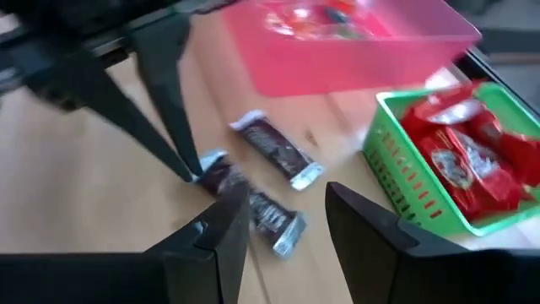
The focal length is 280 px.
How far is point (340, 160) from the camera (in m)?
0.238
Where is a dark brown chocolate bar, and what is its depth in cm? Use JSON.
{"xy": [288, 157], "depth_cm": 21.3}
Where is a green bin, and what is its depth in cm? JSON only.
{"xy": [420, 198], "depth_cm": 18.8}
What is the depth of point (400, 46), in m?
0.256
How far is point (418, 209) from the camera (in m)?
0.192
